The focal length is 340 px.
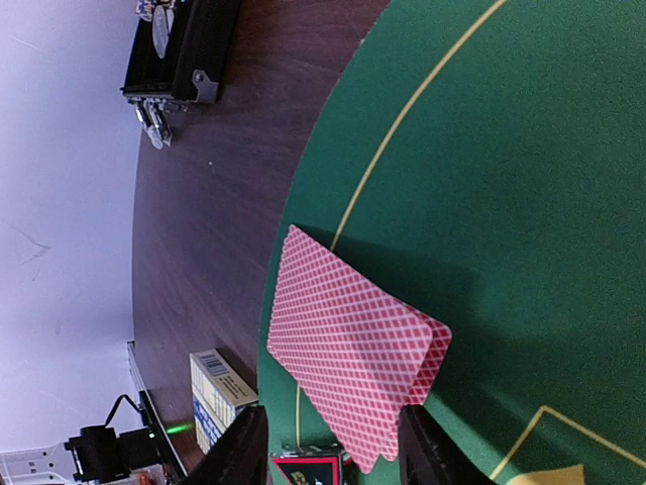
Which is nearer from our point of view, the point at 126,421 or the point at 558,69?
the point at 558,69

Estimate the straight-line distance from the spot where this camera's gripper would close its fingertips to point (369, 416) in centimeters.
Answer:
1.9

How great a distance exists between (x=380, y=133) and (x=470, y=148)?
0.113ft

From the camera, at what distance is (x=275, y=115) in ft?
0.540

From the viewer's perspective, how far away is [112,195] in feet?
1.474

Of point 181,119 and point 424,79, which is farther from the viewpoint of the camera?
point 181,119

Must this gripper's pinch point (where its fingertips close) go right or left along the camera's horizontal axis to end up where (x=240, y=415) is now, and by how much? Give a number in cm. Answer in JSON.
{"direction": "left", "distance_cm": 2.6}

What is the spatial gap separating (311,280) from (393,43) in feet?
0.316

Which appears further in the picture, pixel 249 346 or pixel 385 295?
pixel 249 346

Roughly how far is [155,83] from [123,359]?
559 millimetres

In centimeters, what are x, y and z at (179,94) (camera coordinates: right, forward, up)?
(-9.8, 19.7, 9.5)

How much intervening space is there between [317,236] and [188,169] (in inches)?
6.71

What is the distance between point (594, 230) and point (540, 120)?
3.1 centimetres

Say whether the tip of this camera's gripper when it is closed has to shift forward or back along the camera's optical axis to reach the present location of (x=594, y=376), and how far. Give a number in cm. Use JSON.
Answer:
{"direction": "back", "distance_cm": 2.8}

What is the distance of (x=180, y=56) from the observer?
18.6 centimetres

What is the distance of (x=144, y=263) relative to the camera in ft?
1.301

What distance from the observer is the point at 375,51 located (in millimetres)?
112

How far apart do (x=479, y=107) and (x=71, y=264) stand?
59.0 cm

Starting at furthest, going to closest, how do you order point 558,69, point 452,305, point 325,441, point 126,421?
point 126,421
point 325,441
point 452,305
point 558,69

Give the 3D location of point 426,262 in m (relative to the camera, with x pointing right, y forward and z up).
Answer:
(0.030, 0.102, -0.007)

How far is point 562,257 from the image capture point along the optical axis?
0.235 feet

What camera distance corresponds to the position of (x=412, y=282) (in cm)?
10.6

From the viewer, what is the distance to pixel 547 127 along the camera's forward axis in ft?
0.237

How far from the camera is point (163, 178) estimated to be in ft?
1.049

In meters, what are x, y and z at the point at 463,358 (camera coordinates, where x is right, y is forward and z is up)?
(0.041, 0.093, -0.035)

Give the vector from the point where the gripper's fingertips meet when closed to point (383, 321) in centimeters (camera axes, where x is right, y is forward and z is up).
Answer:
(1.6, 1.3, 2.9)

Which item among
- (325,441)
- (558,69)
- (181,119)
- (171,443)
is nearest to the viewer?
(558,69)
